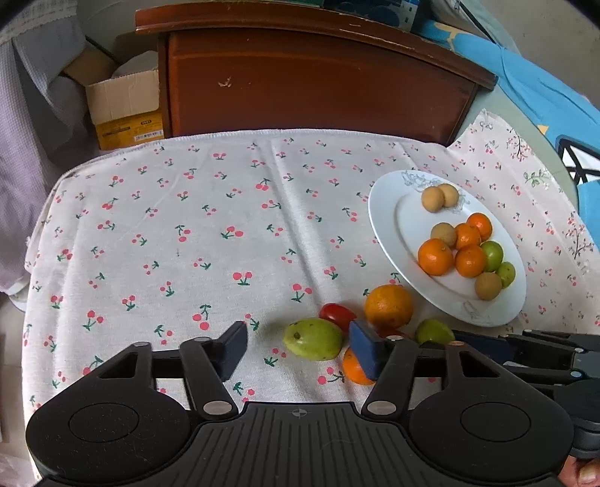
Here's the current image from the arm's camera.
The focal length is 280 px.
**Question:** To increase the gap between the green fruit at (313, 339) and the small orange at (434, 256) by moving only the green fruit at (313, 339), do I sweep it left or right in the image? Return JSON.
**Answer:** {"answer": "left"}

**Question:** Panning which way, right or left, would carry the plate at (401, 222) out of view before it ever reaches the centre? Return JSON.
**Answer:** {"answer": "left"}

**Question:** If arms enter from the left and right edges of the photo and the nearer arm always does the grasp, should the right arm take the small orange at (434, 256)? Return JSON.
**Answer:** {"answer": "yes"}

